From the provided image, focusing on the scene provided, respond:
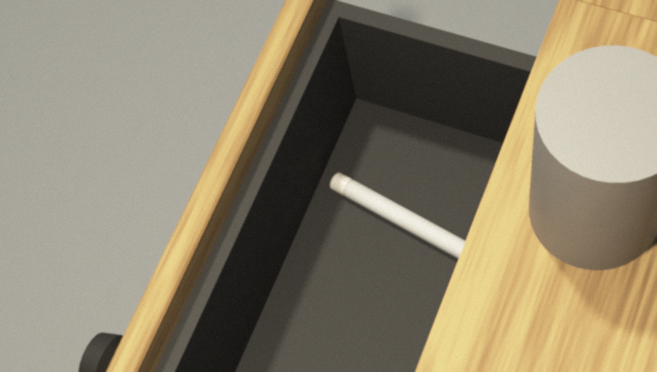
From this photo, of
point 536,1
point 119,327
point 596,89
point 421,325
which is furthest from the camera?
point 536,1

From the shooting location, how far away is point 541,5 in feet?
3.00

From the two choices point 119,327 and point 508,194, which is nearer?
point 508,194

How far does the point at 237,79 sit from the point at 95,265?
7.13 inches

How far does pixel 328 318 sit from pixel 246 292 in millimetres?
48

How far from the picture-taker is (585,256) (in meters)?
0.43

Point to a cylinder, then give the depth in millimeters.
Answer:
(596, 158), 372 millimeters

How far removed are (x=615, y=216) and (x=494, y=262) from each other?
65 mm

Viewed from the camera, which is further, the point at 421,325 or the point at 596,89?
the point at 421,325

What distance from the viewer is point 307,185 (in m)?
0.58

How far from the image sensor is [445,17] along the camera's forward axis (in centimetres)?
92.2

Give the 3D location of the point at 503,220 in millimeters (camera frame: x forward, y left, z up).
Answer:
(452, -67, -13)

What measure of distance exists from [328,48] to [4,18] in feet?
1.69

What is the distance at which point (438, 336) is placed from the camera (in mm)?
436

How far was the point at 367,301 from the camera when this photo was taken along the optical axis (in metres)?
0.57

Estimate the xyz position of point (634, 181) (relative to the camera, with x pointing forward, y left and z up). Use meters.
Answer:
(0.368, -0.095, 0.001)

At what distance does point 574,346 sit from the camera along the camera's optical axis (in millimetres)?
429

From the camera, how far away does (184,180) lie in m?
0.89
